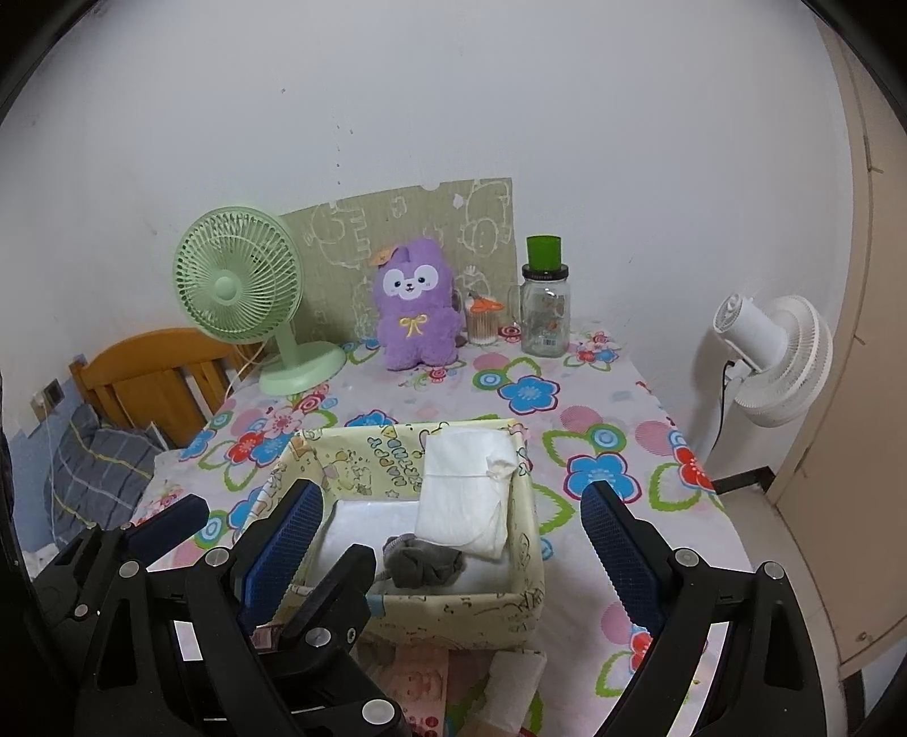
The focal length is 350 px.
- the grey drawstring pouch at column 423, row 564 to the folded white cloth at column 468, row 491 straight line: 2.5 inches
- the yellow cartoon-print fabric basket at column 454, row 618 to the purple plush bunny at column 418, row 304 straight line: 18.3 inches
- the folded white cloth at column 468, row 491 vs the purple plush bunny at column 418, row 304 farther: The purple plush bunny
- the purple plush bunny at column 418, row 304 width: 4.9 inches
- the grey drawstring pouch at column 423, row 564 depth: 8.8 inches
